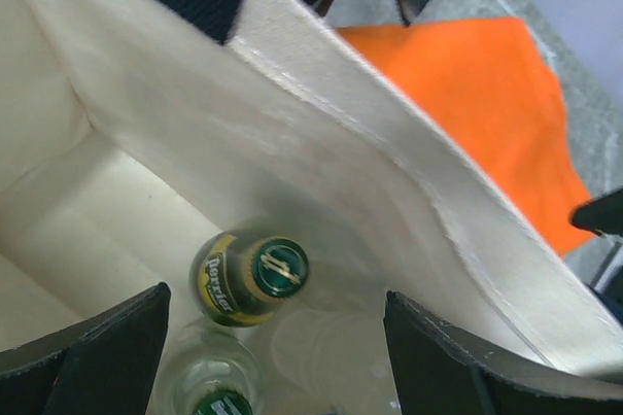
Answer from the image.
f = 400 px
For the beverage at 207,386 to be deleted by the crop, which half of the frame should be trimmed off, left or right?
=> left
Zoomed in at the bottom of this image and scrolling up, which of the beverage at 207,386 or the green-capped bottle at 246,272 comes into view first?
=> the beverage
